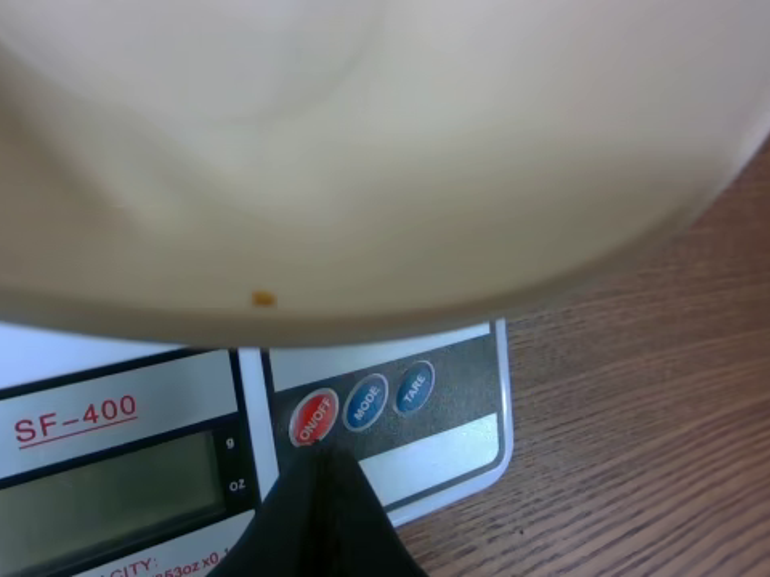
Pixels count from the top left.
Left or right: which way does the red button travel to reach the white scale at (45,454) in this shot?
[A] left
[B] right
[A]
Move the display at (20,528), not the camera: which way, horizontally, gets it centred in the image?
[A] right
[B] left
[A]
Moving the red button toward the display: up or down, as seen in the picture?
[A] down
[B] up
[A]
